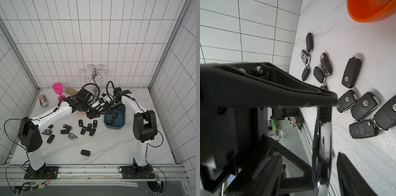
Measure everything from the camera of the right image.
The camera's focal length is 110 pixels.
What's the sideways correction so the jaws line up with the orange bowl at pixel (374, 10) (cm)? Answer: 12.1cm to the right
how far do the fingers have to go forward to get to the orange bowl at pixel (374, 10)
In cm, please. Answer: 18.6cm
